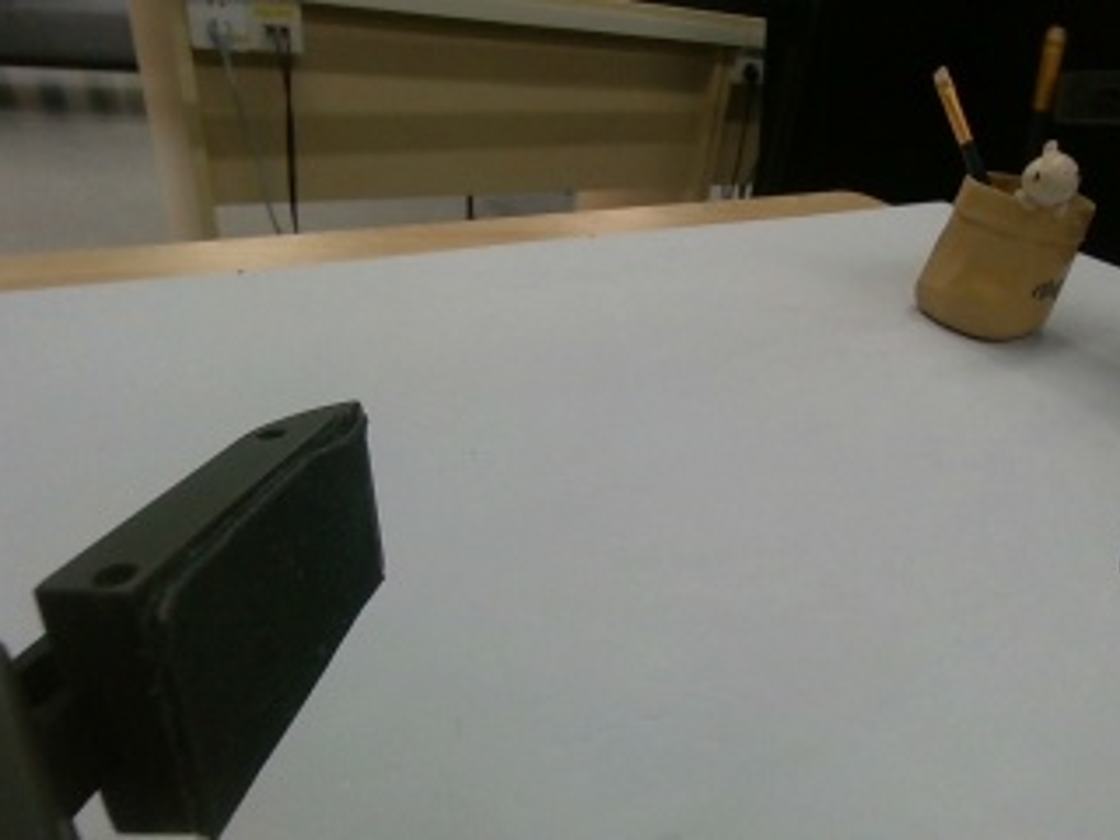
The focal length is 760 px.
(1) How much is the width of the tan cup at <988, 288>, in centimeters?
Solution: 6.8 centimeters
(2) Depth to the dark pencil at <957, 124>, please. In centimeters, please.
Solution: 41.5 centimeters
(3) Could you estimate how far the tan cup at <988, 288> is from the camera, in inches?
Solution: 16.2 inches
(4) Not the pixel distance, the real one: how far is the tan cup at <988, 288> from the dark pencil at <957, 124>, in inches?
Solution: 3.6 inches
